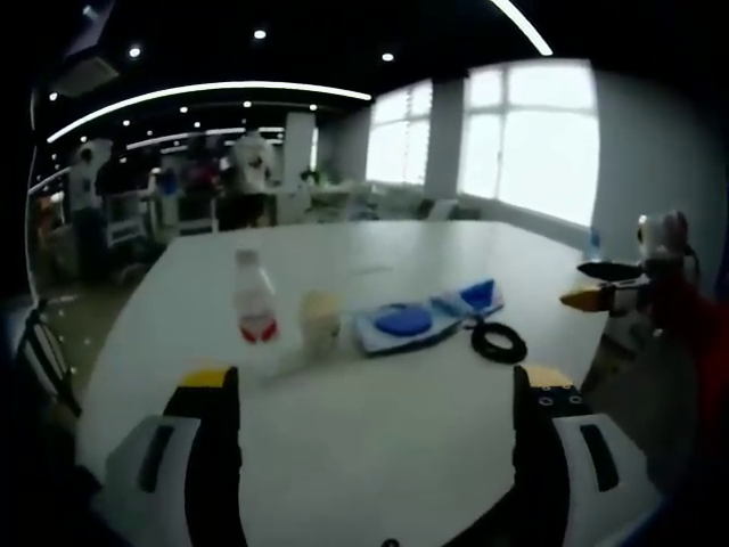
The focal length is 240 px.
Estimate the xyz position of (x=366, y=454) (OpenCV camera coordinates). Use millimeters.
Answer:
(-9, 192, 195)

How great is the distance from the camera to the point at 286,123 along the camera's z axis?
4636 millimetres

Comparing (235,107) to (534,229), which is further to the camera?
(235,107)

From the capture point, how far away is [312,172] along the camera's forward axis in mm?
3251

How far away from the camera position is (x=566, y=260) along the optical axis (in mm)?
1011

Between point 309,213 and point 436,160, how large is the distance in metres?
1.953

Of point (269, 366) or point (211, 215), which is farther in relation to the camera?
point (211, 215)

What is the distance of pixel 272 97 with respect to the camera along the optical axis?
12.632 ft

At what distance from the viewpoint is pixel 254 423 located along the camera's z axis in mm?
207

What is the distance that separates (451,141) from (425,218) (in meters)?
1.166

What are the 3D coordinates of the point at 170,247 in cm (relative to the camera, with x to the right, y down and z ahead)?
(-80.9, -7.7, 70.1)

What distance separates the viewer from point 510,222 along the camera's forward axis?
2322mm

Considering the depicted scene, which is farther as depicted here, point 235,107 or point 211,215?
point 235,107

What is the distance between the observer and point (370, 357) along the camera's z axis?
345 mm

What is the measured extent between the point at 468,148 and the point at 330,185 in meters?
2.144

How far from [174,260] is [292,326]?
56.6 cm

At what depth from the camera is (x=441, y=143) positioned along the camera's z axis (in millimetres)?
2927

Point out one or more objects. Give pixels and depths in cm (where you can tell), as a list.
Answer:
- white table [376,422]: 23.6 cm
- smaller blue packet [478,298]: 50.5 cm
- blue disc [396,324]: 40.8 cm
- small cream cup [320,320]: 30.7 cm
- black ring [498,341]
- clear bottle [254,299]
